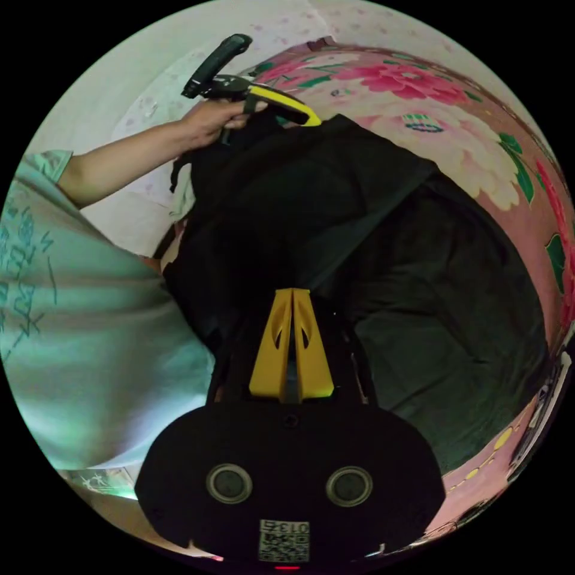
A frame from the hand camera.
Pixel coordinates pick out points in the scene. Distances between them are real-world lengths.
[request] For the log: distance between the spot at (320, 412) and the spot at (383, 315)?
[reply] 13.9 centimeters
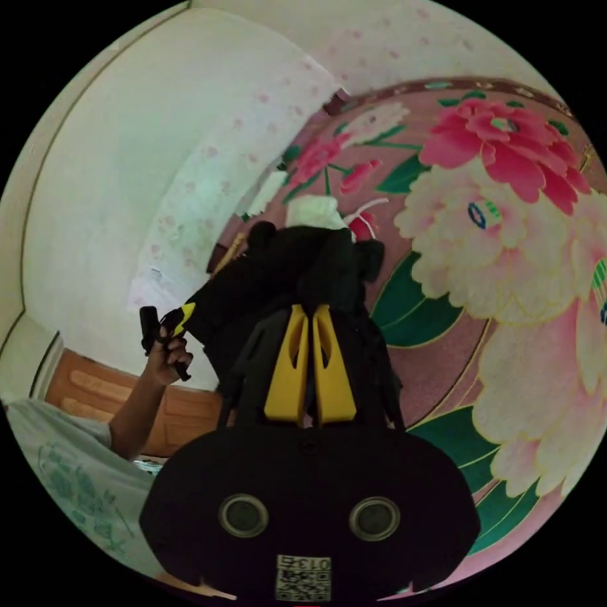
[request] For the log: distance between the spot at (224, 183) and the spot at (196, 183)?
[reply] 20.6 centimeters
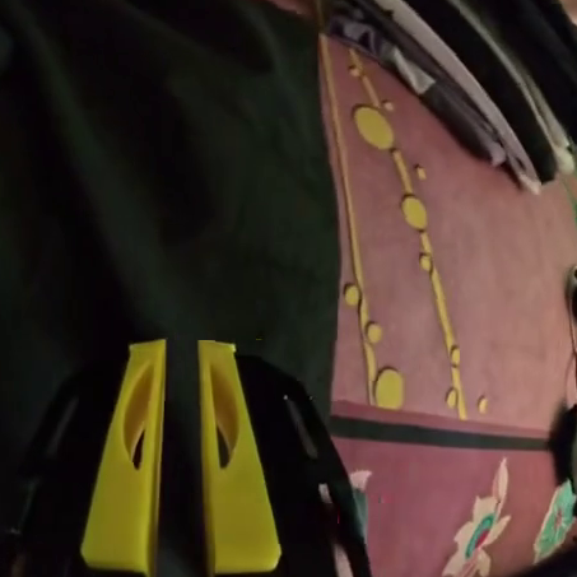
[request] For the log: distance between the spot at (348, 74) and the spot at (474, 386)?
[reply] 35.1 centimeters
